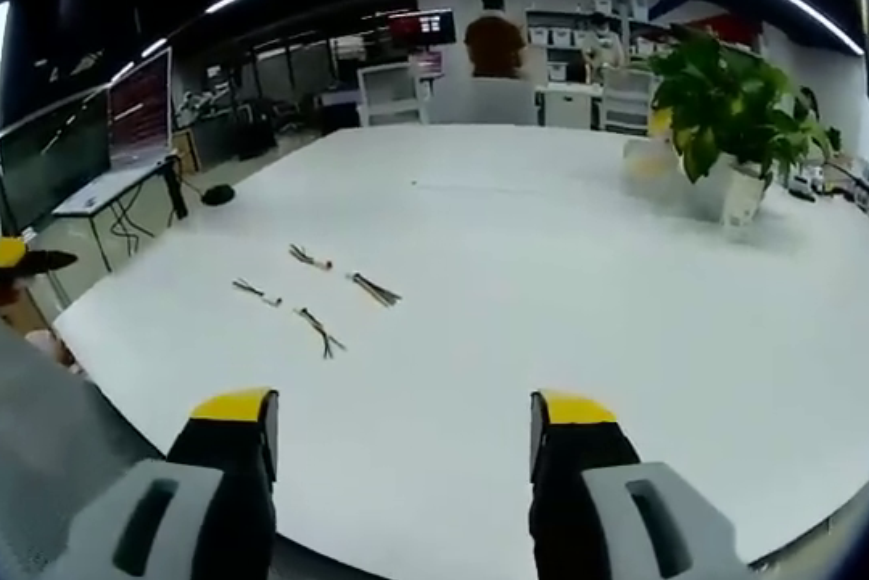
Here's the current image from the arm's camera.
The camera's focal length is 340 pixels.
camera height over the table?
approx. 0.230 meters
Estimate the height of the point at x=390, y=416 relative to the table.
approx. 0.000 meters
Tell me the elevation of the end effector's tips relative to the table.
approx. 0.117 meters
